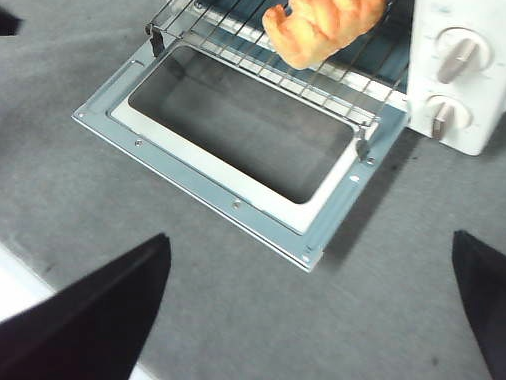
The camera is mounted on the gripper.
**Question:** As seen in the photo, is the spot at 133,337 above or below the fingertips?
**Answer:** below

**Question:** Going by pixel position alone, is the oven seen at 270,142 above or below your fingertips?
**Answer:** above

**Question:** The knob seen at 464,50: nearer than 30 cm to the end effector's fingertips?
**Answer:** yes

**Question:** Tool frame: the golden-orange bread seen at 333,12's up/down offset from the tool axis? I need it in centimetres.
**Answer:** up: 3.6 cm

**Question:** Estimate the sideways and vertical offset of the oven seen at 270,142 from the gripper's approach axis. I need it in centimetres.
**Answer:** left: 4.1 cm and down: 9.6 cm

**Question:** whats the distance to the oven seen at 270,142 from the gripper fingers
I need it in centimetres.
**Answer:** 33.6 cm

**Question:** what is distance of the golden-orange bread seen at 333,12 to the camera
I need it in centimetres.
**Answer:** 35.9 cm

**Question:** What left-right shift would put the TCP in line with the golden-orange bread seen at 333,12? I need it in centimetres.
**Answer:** right: 1.7 cm

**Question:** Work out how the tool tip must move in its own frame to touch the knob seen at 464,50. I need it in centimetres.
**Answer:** right: 9.2 cm, up: 2.3 cm and forward: 16.9 cm

